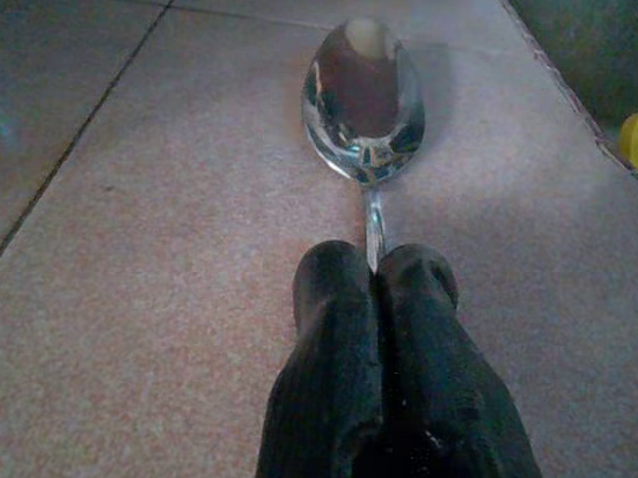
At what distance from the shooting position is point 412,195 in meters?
0.144

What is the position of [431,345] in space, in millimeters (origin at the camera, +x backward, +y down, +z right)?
(-66, 15, 16)

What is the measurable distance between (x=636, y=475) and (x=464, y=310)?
0.048m

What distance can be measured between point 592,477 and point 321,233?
3.29 inches

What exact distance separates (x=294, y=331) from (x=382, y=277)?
24mm

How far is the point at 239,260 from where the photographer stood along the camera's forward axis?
0.119 meters

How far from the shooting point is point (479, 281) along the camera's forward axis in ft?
0.400

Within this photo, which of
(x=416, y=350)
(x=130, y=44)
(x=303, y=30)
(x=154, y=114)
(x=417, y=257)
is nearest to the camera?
(x=416, y=350)

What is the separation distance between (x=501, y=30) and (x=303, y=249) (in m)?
0.201

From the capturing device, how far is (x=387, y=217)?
13.6 centimetres

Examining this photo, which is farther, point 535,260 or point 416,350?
point 535,260

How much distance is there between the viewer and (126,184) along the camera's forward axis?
5.29 inches

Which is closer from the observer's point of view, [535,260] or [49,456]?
[49,456]

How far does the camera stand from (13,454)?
8.4cm

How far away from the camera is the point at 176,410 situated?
0.092 metres

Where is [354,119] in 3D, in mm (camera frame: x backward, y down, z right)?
(-152, -39, 12)

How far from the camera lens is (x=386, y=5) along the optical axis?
0.826 feet

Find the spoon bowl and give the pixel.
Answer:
[365,103]
